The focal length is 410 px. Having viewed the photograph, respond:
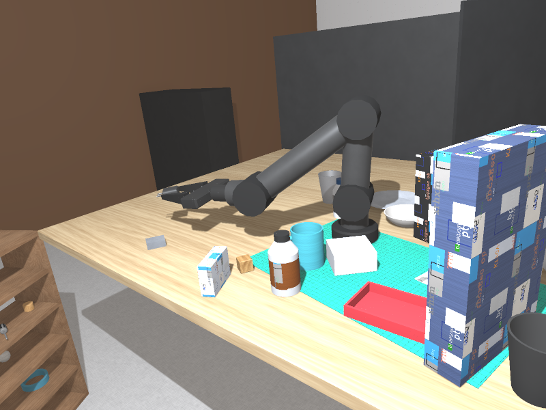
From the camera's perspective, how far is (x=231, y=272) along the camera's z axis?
890mm

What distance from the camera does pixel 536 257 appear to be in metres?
0.588

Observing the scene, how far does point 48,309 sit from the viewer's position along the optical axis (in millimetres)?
1505

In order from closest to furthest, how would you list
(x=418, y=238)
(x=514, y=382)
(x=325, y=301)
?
(x=514, y=382), (x=325, y=301), (x=418, y=238)

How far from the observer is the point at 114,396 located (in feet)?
5.501

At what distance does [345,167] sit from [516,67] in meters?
0.394

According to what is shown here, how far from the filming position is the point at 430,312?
1.792 ft

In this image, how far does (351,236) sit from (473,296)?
1.337 feet

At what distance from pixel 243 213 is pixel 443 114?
93.7 cm

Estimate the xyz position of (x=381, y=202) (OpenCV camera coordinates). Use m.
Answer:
(0.317, -0.007, 1.203)

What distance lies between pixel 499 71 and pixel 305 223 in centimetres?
49.3

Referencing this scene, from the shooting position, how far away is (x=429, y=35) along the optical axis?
1441mm

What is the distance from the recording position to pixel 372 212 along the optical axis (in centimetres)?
114.9

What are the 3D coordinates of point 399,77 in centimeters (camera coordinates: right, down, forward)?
(48.0, -48.3, 155.6)

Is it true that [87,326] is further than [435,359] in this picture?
Yes

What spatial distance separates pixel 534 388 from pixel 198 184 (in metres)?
0.847

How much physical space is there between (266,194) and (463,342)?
529mm

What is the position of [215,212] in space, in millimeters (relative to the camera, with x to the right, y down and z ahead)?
(-177, 22, 1258)

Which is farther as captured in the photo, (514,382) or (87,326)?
(87,326)

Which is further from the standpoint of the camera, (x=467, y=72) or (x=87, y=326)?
(x=87, y=326)

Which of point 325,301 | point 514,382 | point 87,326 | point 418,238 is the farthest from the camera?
point 87,326

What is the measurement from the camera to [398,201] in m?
1.196

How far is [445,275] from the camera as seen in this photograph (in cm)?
51.1
